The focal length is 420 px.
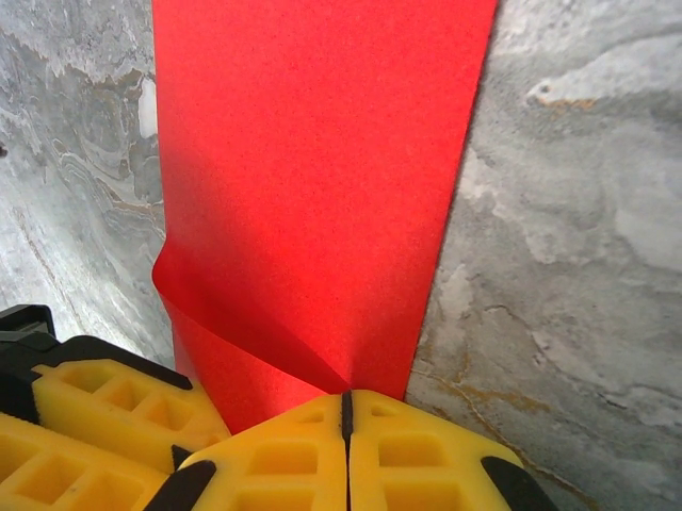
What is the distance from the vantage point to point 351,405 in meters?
0.08

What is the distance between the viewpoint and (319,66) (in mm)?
76

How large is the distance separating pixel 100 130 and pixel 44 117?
0.213ft

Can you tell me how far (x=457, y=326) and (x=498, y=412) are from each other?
0.054ft

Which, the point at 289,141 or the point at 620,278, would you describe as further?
the point at 289,141

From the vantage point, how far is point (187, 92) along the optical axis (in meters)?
0.11

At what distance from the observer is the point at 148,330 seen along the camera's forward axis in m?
0.17

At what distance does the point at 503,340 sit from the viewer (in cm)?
6.8

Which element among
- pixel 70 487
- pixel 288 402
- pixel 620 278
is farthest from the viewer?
pixel 288 402

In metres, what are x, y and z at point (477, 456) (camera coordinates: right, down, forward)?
(0.021, 0.031, 0.063)

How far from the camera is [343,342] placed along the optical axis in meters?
0.09

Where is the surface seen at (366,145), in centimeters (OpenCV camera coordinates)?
(0.4, -2.0, 7.4)

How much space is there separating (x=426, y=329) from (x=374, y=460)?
25 millimetres

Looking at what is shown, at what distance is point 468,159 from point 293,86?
0.127ft

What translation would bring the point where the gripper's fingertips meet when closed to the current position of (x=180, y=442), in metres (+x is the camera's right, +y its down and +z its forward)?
(-0.041, 0.011, 0.009)

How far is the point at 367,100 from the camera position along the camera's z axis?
7.2 centimetres

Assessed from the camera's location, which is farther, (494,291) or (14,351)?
(14,351)

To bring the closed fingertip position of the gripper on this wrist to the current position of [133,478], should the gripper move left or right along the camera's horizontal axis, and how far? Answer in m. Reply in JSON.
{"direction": "left", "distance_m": 0.046}

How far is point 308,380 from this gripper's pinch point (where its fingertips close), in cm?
1.4

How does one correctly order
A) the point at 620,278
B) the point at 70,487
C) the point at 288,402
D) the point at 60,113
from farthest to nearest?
1. the point at 60,113
2. the point at 288,402
3. the point at 70,487
4. the point at 620,278

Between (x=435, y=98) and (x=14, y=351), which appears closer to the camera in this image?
(x=435, y=98)

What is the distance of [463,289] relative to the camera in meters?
0.07

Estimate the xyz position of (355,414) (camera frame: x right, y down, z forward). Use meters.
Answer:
(0.002, 0.030, 0.078)

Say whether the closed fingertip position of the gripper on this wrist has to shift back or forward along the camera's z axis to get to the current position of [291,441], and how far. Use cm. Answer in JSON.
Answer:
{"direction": "back", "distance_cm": 2.2}

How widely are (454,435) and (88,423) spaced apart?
0.09m

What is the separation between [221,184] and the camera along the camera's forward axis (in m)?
0.11

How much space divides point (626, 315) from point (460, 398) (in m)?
0.03
